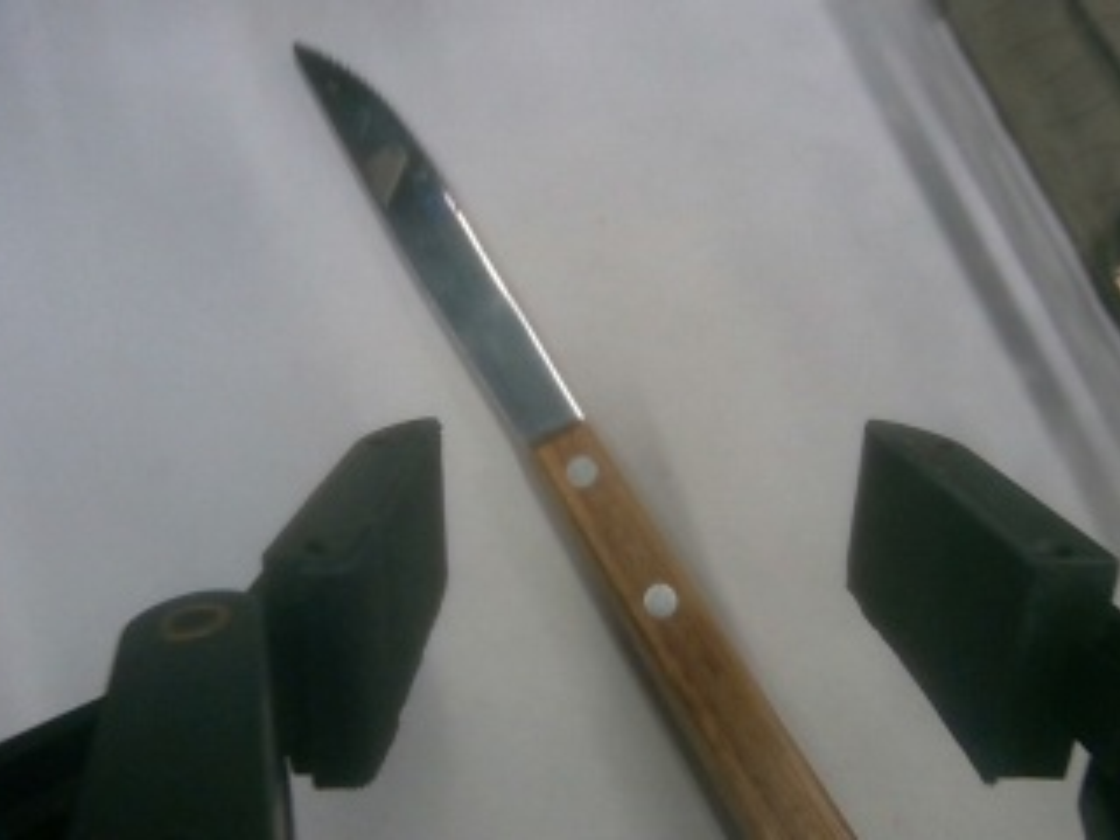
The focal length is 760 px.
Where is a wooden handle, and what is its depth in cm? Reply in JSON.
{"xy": [768, 792], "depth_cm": 13.3}
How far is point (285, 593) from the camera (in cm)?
6.7
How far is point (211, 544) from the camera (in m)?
0.148
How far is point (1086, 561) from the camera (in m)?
0.066
